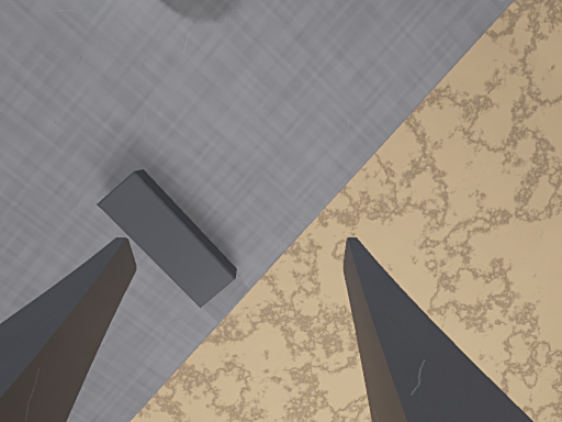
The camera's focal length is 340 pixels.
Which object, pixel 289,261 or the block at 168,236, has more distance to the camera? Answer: pixel 289,261
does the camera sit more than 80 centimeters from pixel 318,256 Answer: yes
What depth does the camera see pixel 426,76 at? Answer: 23.2 centimeters
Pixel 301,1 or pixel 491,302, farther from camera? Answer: pixel 491,302
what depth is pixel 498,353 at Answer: 130.8 centimeters
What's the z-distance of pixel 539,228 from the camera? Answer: 122.3 centimeters
